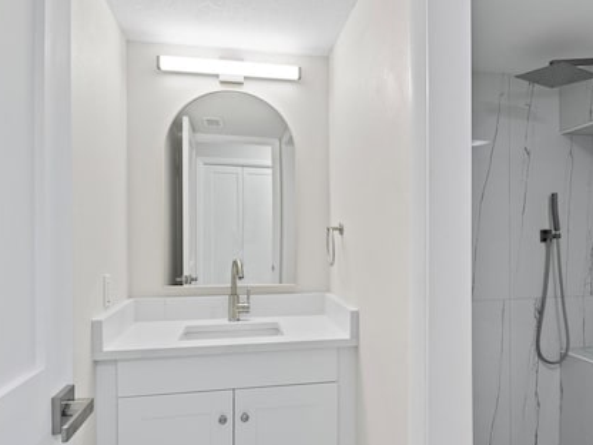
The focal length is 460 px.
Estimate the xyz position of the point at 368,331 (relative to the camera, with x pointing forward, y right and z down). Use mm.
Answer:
(1766, 285, 428)

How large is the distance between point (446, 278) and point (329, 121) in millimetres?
1536

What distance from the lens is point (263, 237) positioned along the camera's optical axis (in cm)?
252

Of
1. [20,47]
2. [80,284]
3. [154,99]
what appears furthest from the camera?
[154,99]

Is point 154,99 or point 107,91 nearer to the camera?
point 107,91

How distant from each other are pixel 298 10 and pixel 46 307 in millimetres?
1744

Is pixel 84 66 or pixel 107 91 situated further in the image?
pixel 107 91

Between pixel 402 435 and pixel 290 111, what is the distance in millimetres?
1768

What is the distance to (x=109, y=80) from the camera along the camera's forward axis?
2036 mm

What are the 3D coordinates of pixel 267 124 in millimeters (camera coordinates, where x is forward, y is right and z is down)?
(2536, -155, -534)

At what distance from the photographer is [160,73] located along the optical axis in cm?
246

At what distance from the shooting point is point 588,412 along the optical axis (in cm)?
242

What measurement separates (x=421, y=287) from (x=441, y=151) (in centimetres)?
37

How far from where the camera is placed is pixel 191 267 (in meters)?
2.46

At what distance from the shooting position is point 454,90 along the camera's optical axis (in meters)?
1.22

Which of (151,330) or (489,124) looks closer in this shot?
(151,330)

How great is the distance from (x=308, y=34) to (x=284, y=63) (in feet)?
0.95

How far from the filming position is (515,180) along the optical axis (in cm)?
265

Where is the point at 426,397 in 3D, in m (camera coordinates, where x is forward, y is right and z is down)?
(1.19, 0.35, 0.47)

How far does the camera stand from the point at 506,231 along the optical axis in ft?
8.66

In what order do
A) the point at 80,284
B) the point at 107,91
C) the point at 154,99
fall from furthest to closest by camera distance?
1. the point at 154,99
2. the point at 107,91
3. the point at 80,284

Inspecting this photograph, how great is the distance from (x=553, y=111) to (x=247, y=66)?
183cm

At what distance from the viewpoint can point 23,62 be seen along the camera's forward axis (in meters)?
0.70
